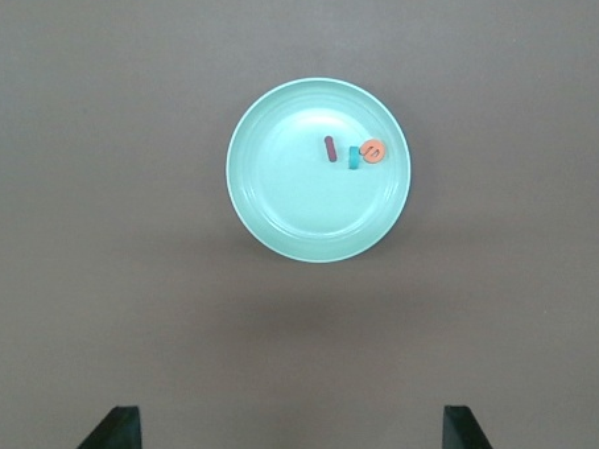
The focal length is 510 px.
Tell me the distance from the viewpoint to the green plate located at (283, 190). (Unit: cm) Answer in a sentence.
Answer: The camera sees the green plate located at (283, 190) at a depth of 57.1 centimeters.
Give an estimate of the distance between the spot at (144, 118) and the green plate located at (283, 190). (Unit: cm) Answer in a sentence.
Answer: The spot at (144, 118) and the green plate located at (283, 190) are 17.2 centimeters apart.
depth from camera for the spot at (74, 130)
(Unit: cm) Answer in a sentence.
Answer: The spot at (74, 130) has a depth from the camera of 57.8 centimeters.
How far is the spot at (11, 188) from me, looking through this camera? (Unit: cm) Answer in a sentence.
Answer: The image puts the spot at (11, 188) at a depth of 59.6 centimeters.
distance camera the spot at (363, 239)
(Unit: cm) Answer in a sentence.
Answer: Seen from the camera, the spot at (363, 239) lies at a depth of 56.4 centimeters.
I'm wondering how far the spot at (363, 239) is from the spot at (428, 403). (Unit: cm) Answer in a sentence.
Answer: The straight-line distance between the spot at (428, 403) and the spot at (363, 239) is 22.6 centimeters.
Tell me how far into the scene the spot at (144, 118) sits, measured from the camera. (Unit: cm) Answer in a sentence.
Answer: Along the camera's viewing axis, the spot at (144, 118) is 57.0 centimeters out.
